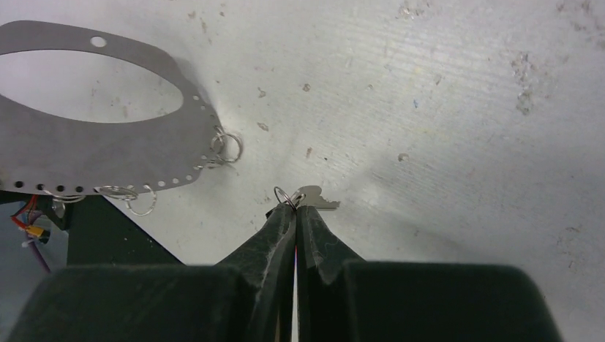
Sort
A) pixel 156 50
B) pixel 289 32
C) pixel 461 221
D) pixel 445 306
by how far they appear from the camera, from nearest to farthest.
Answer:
pixel 445 306
pixel 461 221
pixel 289 32
pixel 156 50

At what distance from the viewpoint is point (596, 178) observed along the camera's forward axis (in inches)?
5.61

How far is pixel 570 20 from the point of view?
140 millimetres

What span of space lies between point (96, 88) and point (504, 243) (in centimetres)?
39.1

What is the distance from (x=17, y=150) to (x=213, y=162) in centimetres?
13.1

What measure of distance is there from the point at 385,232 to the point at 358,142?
0.058 meters

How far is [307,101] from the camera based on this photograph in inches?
8.35

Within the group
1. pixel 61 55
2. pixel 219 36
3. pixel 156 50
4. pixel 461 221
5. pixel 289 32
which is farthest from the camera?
pixel 61 55

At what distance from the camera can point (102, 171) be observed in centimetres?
24.6

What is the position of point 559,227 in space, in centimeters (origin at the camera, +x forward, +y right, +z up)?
(15.2, 12.4, -2.7)

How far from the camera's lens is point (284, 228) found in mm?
106

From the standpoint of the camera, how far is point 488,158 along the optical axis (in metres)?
0.163

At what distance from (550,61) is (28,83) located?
558 mm

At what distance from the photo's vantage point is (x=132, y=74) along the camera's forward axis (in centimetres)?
30.4

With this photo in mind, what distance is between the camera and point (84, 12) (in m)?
0.332

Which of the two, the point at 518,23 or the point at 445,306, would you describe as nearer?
the point at 445,306

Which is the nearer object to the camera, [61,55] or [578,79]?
[578,79]

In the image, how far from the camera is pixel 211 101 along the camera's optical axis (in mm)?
256

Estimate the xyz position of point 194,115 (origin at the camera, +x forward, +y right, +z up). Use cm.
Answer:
(25.9, -8.8, 4.5)

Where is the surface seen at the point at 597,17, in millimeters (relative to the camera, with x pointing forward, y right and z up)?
(136, 127, 66)

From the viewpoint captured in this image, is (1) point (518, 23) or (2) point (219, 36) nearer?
(1) point (518, 23)

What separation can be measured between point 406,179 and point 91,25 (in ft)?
1.153
